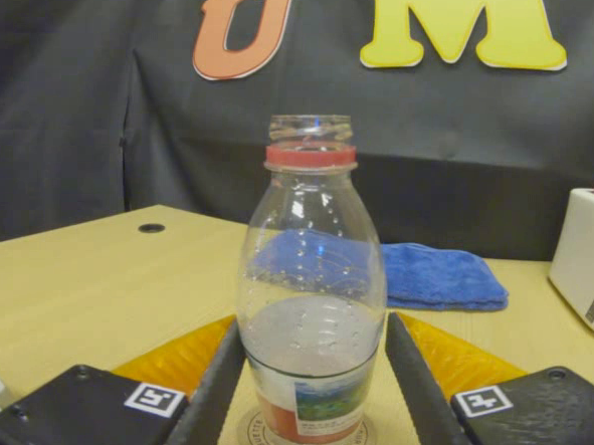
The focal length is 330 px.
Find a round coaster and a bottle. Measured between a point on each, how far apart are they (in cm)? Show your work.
Round coaster: at (271, 444), depth: about 14.3 cm
Bottle: at (312, 271), depth: about 10.7 cm
Difference in the image plane: about 14.0 cm
Depth difference = 14.3 - 10.7 = 3.6 cm
Distance = sqrt(difference in the image plane^2 + depth difference^2) = sqrt(14.0^2 + 3.6^2) = 14.5 cm
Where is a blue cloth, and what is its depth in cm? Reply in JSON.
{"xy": [436, 278], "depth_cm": 38.1}
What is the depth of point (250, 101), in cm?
68.6
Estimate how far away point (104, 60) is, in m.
0.737
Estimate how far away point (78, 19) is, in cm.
68.6
